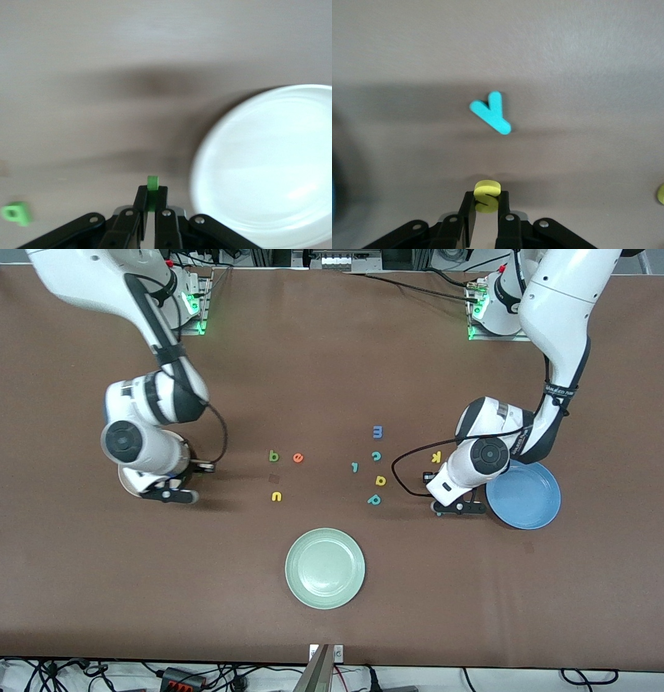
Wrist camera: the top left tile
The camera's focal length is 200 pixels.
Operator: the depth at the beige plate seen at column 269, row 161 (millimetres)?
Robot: 222 mm
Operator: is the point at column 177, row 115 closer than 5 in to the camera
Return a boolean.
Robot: false
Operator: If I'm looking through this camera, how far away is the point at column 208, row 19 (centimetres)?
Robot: 18.1 cm
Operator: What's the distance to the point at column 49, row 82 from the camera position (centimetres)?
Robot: 19.9 cm
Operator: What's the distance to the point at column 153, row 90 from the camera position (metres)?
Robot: 0.202 m
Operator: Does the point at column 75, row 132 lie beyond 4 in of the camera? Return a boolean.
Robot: true
